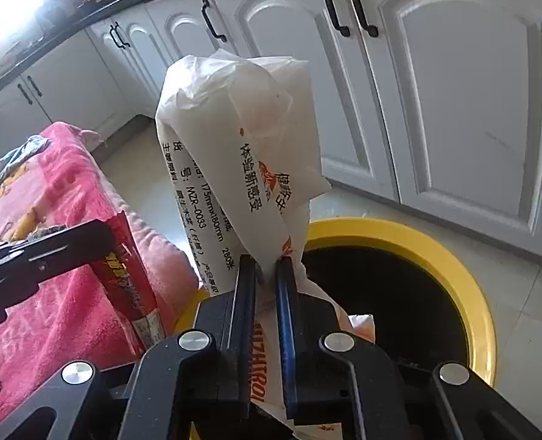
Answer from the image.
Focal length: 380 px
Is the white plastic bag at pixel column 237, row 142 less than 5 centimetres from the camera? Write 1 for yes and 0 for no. 0
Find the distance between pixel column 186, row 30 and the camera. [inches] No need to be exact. 38
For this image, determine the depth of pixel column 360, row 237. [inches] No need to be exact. 13
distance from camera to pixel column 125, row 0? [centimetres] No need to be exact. 105
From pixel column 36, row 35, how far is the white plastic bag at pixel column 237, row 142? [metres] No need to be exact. 2.48
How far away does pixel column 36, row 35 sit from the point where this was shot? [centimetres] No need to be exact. 178
